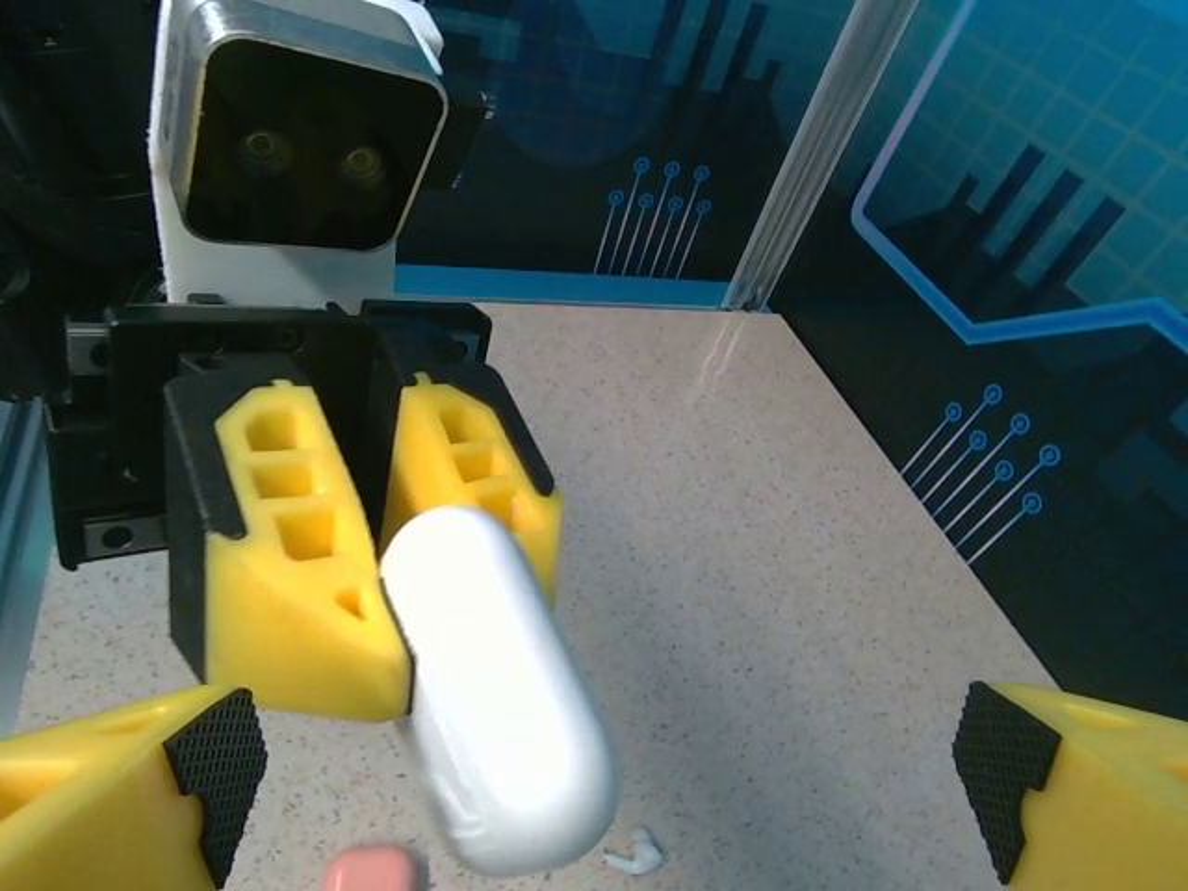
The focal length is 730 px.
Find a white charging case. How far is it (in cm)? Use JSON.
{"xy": [509, 737], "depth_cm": 10.7}
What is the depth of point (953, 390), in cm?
67.5
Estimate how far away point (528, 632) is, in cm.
11.5
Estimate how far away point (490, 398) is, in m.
0.165
